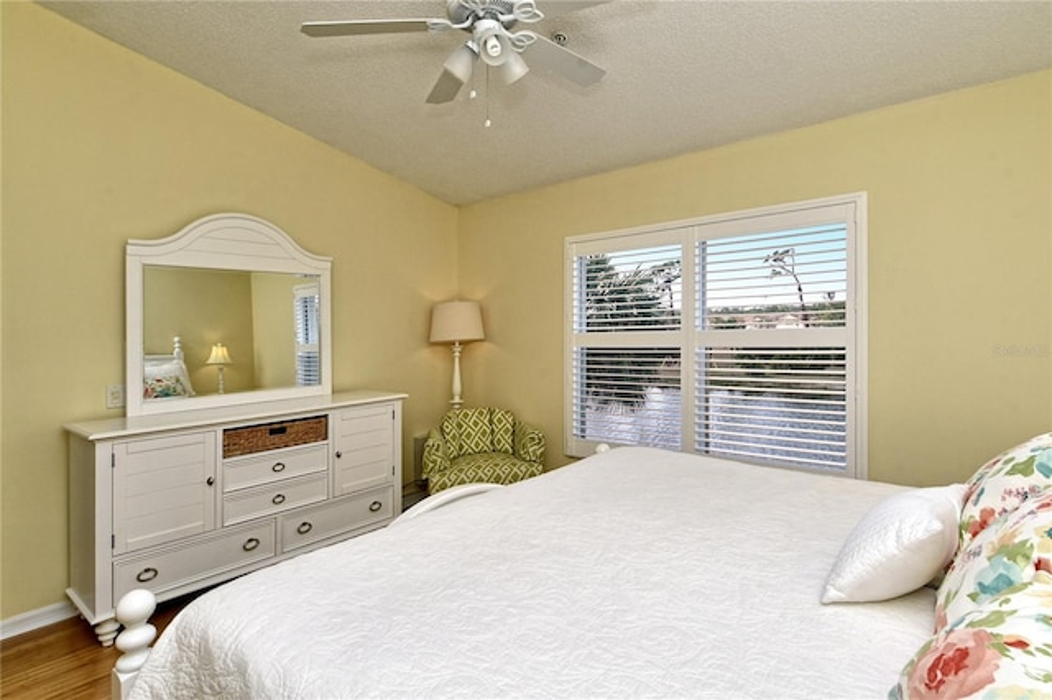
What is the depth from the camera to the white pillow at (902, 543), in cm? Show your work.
Opposite edges: (821, 601), (965, 486)
Real span across the line of sight ~ 37.8 cm
Span in pixels = sqrt((965 - 821)**2 + (601 - 486)**2) = 184 px
Focal length ~ 540 px
Distance = focal length * real span / span in pixels = 540 * 37.8 / 184 = 110.9 cm
